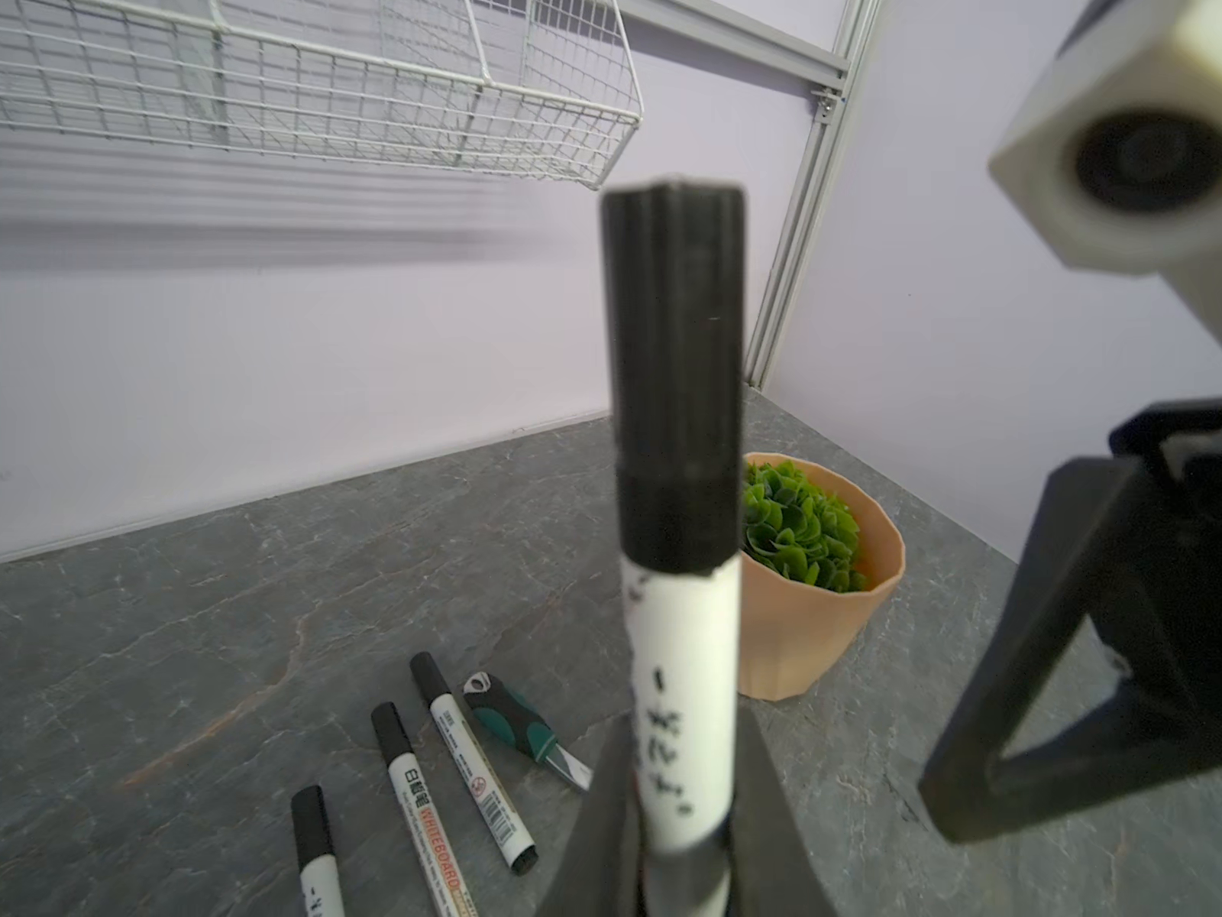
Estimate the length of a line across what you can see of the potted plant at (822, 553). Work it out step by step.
Physical size ≈ 13.9 cm
Opposite edges: (820, 674), (825, 468)
Size in pixels = sqrt((825 - 820)^2 + (674 - 468)^2) = 206 px
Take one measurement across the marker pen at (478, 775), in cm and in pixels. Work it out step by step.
Physical size ≈ 13.7 cm
Opposite edges: (414, 656), (528, 868)
Size in pixels = sqrt((528 - 414)^2 + (868 - 656)^2) = 241 px
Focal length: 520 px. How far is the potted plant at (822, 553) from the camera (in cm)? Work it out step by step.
Depth = focal length * physical size / size in pixels = 520 * 13.9 / 206 = 35.1 cm
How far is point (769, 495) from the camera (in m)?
0.358
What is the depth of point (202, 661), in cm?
31.3
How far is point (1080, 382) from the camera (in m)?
0.553
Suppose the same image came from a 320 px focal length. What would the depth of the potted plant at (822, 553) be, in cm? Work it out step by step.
Depth = focal length * physical size / size in pixels = 320 * 13.9 / 206 = 21.6 cm
